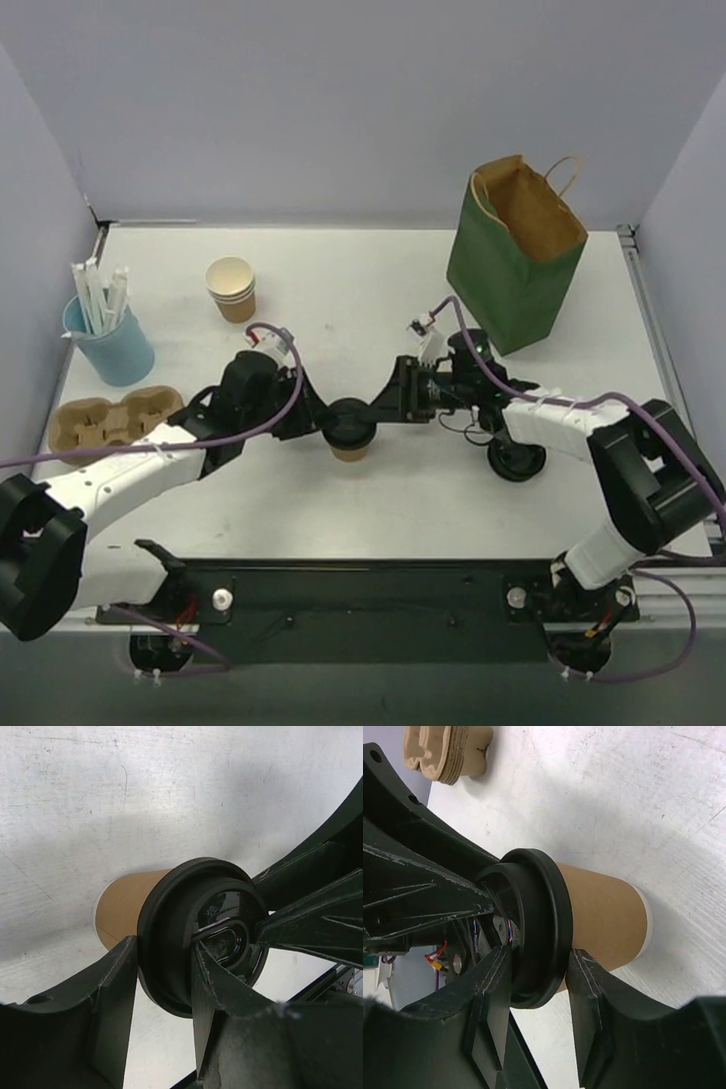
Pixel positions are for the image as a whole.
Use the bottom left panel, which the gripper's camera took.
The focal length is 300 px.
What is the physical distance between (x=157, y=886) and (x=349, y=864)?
130 mm

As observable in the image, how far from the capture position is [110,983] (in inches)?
3.40

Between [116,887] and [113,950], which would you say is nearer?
[113,950]

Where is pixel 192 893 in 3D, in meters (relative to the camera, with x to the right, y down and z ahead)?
(0.005, -0.007, 0.148)

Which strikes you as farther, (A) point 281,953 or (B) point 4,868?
(A) point 281,953

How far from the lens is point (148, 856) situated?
0.244 meters

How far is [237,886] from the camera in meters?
0.156

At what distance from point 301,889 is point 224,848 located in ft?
0.378

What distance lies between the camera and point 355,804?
0.182 meters

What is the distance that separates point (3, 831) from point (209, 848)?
173 millimetres

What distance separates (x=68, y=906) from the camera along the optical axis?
0.678 feet

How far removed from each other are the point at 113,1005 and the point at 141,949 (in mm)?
64

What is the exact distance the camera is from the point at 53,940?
0.204 meters

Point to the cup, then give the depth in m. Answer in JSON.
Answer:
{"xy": [125, 908], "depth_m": 0.185}

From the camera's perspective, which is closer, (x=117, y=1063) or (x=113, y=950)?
(x=117, y=1063)

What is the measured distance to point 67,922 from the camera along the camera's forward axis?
208mm

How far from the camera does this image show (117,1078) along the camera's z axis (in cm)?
9.4

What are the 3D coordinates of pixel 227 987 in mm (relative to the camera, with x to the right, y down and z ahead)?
(13, 23, 86)
